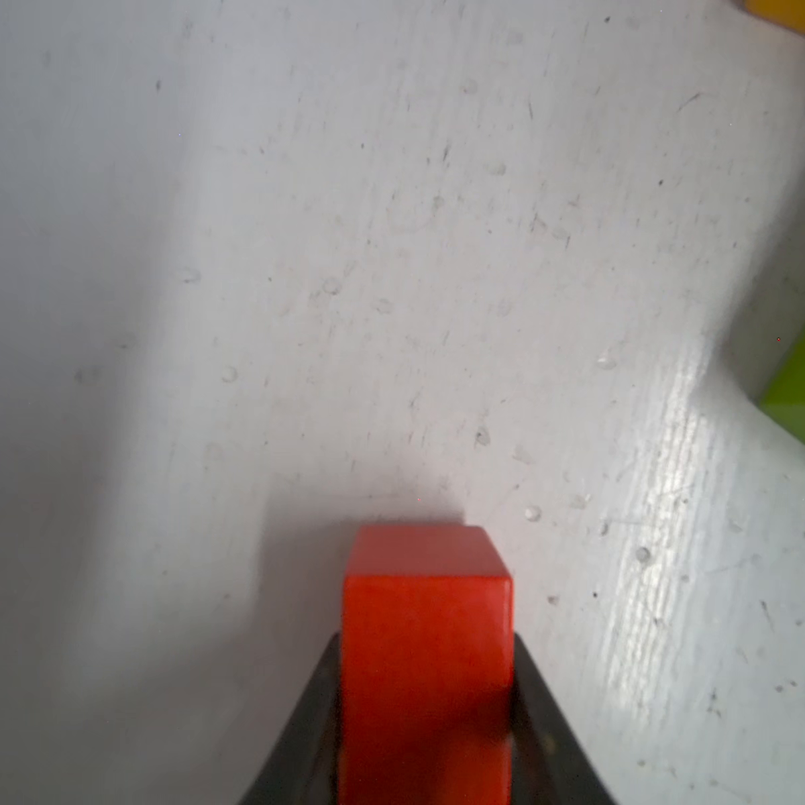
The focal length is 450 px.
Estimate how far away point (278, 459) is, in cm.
10.9
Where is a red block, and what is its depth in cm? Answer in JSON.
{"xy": [428, 638], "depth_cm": 7.4}
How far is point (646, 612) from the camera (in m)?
0.11
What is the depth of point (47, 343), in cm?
10.9
